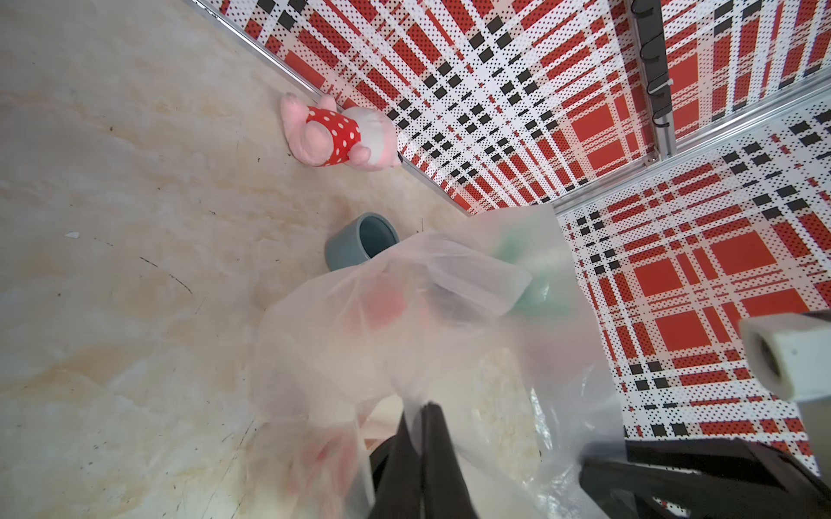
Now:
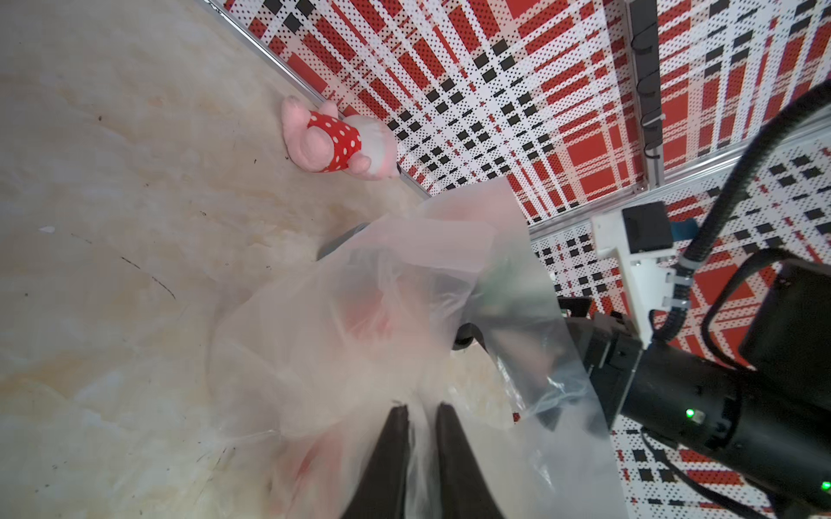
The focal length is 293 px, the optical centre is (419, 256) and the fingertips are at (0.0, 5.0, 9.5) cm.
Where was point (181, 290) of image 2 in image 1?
[197, 286]
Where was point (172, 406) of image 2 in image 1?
[196, 392]
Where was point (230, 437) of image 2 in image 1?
[251, 419]
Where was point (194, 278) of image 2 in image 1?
[207, 274]
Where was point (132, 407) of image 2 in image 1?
[160, 393]
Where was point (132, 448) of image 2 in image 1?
[163, 430]
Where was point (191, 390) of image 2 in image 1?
[212, 377]
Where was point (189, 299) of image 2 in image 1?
[205, 293]
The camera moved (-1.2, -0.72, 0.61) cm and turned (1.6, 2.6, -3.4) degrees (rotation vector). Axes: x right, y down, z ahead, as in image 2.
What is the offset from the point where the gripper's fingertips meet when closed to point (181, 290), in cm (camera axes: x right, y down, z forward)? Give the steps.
Match in image 1: (197, 286)
Lens distortion: small
With the camera's turn undone = (197, 286) rotated by (-1.6, -2.6, 3.4) degrees = (173, 281)
Shift in y = 281 − 290 = -9 px, too small to triangulate
Depth by eye ≈ 25.5 cm
Right of the camera ≈ -20.8 cm
Down from the camera ≈ 2.8 cm
Offset = (right, down, depth) − fingertips = (-20.8, 2.8, 25.5) − (0.0, 5.0, 9.5) = (-20.8, -2.2, 16.0) cm
Between the fingers? no
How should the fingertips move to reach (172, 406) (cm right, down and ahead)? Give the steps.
Match in image 1: (196, 392)
Lens distortion: small
With the camera's turn undone = (196, 392) rotated by (-1.6, -2.6, 3.4) degrees = (163, 393)
Shift in y = 393 − 406 = -13 px
Pixels from centre = 393 − 256 = 137 px
Depth = (focal length × move down − pixels from centre × move ahead) ÷ shift = (293 × (-0.72) − 137 × 0.61) ÷ (-13) = (-210.96 − 83.57) ÷ (-13) = -294.53 ÷ (-13) = 22.7 cm
Right of the camera ≈ -19.3 cm
Down from the camera ≈ 11.0 cm
Offset = (right, down, depth) − fingertips = (-19.3, 11.0, 22.7) − (0.0, 5.0, 9.5) = (-19.3, 6.0, 13.2) cm
Between the fingers? no
